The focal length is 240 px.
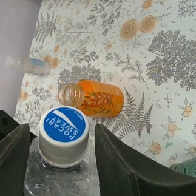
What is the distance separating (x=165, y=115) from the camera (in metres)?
0.388

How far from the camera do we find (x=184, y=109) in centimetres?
36.8

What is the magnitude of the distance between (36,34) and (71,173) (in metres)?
0.629

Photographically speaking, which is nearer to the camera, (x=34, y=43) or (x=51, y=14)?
(x=51, y=14)

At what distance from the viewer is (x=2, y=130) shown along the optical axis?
0.669 feet

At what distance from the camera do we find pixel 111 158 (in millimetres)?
97

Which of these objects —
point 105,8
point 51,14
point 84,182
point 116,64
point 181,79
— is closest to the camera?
point 84,182

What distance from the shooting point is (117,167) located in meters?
0.087

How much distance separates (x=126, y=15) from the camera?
0.468 m

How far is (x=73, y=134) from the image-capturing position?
0.137 metres

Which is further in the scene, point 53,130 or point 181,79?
point 181,79

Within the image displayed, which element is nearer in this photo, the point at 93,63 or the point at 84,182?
the point at 84,182

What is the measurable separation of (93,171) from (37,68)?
18.73 inches

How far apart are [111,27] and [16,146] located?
1.395 feet

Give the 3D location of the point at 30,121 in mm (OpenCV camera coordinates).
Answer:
(-198, 70, 682)

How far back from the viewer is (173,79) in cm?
38.7

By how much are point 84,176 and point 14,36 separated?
65.5 centimetres

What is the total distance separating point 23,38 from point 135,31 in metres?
0.431

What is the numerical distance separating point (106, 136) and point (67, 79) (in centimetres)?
46.6

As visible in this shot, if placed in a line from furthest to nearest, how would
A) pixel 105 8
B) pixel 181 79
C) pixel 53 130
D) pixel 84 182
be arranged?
pixel 105 8
pixel 181 79
pixel 84 182
pixel 53 130

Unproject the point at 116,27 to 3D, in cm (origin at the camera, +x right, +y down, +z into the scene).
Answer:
(3.6, -13.9, 48.2)

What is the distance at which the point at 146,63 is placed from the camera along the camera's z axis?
1.393ft

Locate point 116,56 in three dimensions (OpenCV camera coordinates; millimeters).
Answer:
(35, -81, 473)
